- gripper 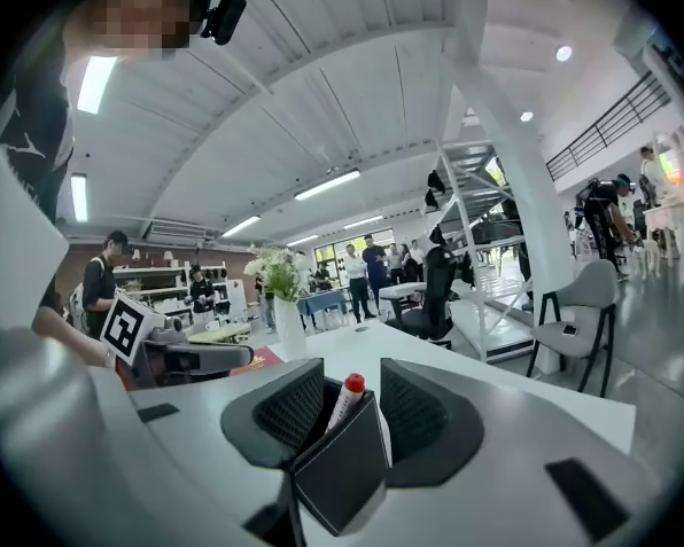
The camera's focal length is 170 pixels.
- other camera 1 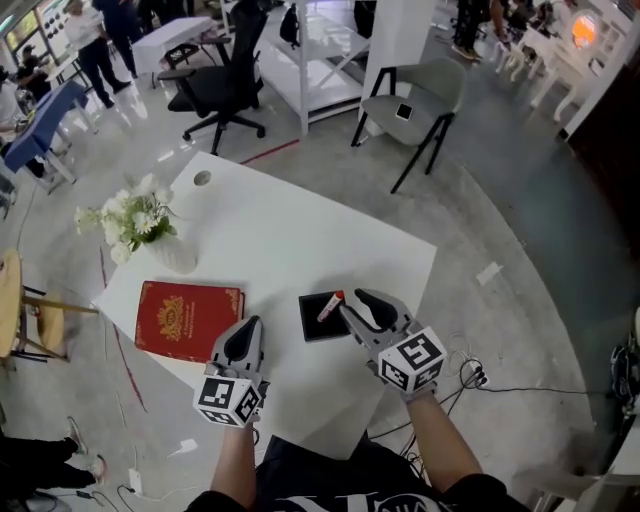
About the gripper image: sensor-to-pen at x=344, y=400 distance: 0.4 feet.
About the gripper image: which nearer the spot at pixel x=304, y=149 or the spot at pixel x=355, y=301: The spot at pixel x=304, y=149.
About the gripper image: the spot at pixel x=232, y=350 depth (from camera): 0.6 feet.
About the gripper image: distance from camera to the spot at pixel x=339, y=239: 15.0 feet.
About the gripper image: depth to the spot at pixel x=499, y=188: 3.2 feet.
